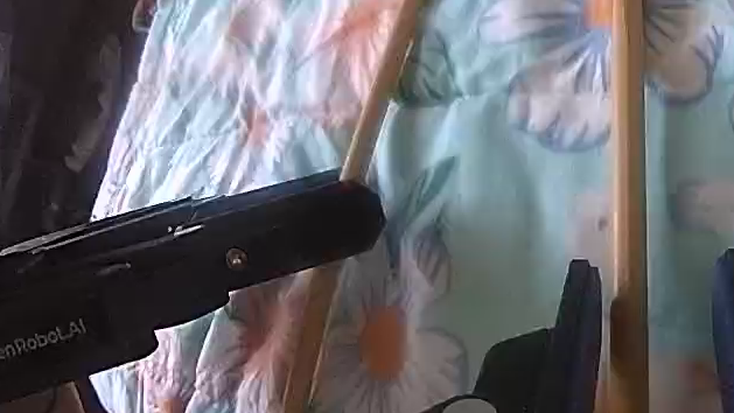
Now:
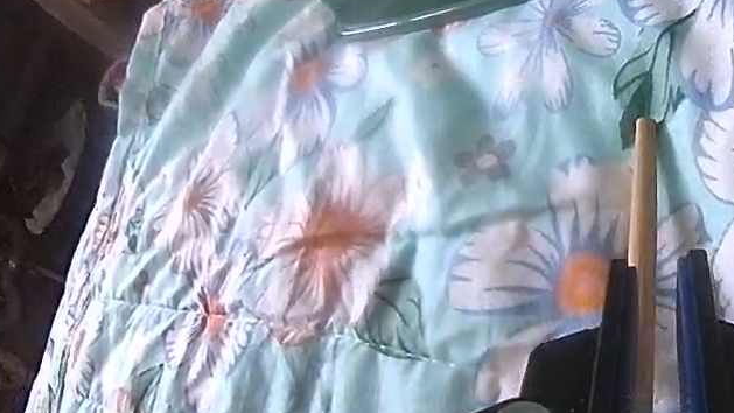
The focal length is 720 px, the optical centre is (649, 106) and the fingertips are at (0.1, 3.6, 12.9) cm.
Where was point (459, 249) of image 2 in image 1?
out of view
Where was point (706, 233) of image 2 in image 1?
out of view
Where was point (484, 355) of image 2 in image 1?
[515, 78]
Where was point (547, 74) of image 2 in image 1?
out of view
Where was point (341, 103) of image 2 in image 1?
out of view
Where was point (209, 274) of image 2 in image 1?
[251, 90]
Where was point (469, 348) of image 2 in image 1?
[500, 75]
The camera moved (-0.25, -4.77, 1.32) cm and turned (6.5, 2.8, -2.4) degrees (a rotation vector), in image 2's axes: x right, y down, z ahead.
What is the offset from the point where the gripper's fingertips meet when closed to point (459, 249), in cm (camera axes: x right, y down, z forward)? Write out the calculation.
Match in image 1: out of view, so can't triangulate
Depth by eye ≈ 17.7 cm
Right of the camera ≈ -4.9 cm
Down from the camera ≈ 3.6 cm
From the fingertips = (right, down, depth) - fingertips = (-4.9, 3.6, 17.7) - (0.1, 3.6, 12.9) = (-5.0, 0.0, 4.8) cm
Is that point where the fingertips would close? no
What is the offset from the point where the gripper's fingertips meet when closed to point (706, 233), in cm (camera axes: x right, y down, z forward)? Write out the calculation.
Match in image 1: out of view, so can't triangulate
Depth by eye ≈ 14.7 cm
Right of the camera = (x - centre x) * depth / focal length = (706 - 649) * 14.7 / 720 = 1.2 cm
Down from the camera = (y - centre y) * depth / focal length = (233 - 106) * 14.7 / 720 = 2.6 cm
From the fingertips = (right, down, depth) - fingertips = (1.2, 2.6, 14.7) - (0.1, 3.6, 12.9) = (1.1, -1.0, 1.8) cm
Is that point where the fingertips would close? no
